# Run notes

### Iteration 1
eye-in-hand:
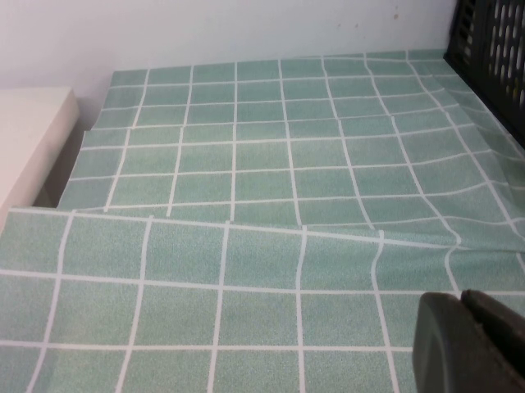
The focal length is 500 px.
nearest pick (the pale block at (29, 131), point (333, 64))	the pale block at (29, 131)

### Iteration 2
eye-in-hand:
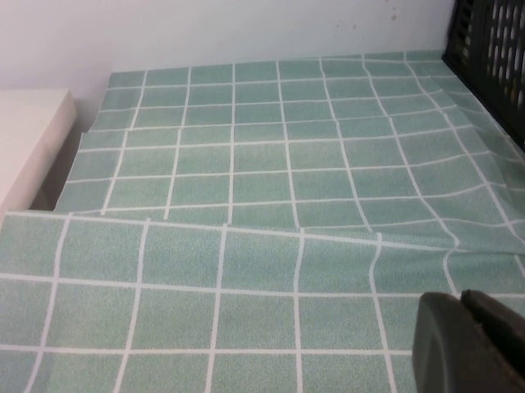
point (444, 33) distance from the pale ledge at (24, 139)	46.3 centimetres
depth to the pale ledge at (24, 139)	45.7 centimetres
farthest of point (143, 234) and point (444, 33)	point (444, 33)
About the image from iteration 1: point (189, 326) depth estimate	28.0 centimetres

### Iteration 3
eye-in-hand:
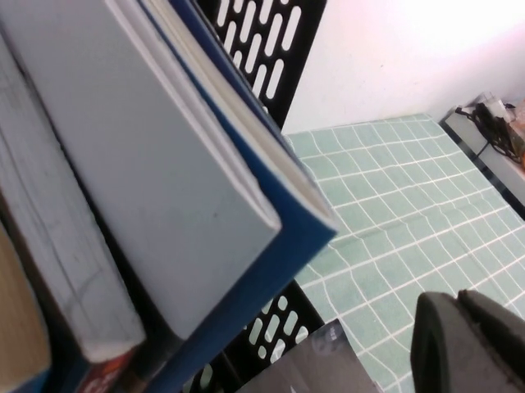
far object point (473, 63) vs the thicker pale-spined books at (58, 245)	point (473, 63)
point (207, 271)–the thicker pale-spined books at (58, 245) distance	3.8 centimetres
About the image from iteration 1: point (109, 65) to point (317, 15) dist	23.4 centimetres

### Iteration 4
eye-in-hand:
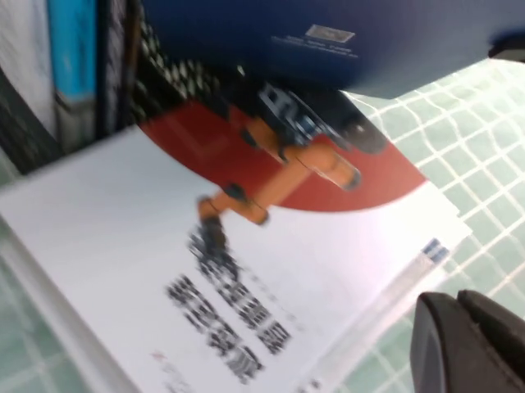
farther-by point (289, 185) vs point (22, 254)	5.6 centimetres
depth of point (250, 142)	39.2 centimetres
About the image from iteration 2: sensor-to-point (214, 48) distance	55.4 centimetres
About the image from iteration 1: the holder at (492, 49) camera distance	48.6 centimetres

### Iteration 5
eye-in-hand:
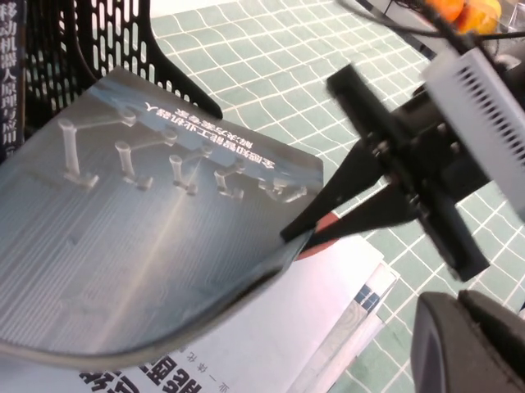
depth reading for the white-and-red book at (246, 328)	32.5 centimetres

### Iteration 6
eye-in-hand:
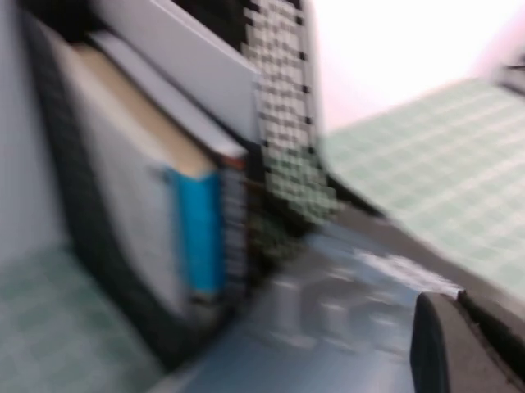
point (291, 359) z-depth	37.1 centimetres
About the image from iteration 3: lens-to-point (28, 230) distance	11.6 centimetres
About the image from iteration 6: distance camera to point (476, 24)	100.1 centimetres
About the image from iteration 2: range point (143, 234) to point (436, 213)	20.0 centimetres
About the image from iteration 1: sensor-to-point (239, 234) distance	30.3 centimetres
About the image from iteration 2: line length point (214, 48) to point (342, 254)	33.9 centimetres
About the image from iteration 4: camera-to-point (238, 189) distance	36.3 centimetres
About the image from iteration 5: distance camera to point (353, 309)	35.2 centimetres
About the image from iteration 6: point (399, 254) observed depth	43.4 centimetres
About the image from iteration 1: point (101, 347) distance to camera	27.4 centimetres
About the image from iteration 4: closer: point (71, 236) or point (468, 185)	point (71, 236)
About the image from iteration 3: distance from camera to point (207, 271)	10.4 centimetres
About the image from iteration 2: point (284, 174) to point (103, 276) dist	16.9 centimetres
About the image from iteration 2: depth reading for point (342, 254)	30.2 centimetres
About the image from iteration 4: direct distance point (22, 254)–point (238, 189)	14.7 centimetres
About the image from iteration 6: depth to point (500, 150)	83.3 centimetres
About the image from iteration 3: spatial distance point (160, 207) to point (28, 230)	3.2 centimetres
